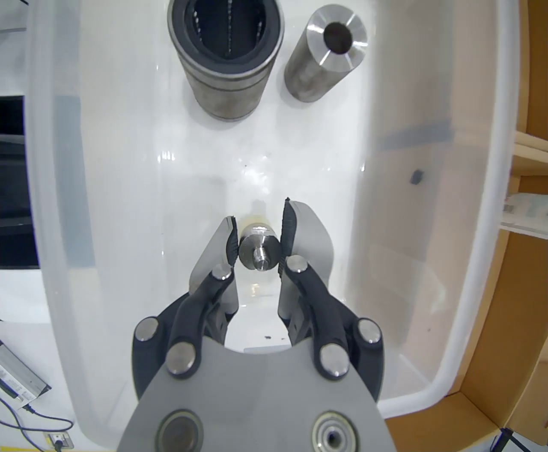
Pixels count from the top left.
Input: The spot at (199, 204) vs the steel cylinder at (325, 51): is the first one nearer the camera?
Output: No
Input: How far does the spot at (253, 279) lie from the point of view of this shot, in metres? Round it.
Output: Estimated at 0.18 m.
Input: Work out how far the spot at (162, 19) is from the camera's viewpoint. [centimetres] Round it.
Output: Its depth is about 14 cm.
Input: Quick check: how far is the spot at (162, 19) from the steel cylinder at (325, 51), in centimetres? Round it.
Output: ~12 cm
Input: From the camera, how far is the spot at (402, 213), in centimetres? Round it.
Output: About 14 cm from the camera.
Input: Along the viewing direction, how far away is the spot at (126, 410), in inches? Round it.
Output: It's about 4 in away.
